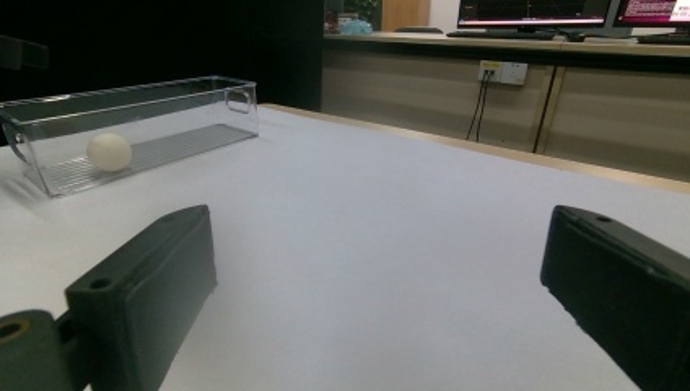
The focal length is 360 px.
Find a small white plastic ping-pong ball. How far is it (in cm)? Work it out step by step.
Position in the image: (108, 150)
Edge pixels: (109, 134), (109, 170)
Size in pixels = 170 - 134 = 36 px
Actual size ≈ 3.7 cm
Distance = focal length * actual size / size in pixels = 360 * 3.7 / 36 = 37.0 cm
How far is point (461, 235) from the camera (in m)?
0.275
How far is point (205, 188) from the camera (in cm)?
35.1
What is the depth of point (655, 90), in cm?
115.3
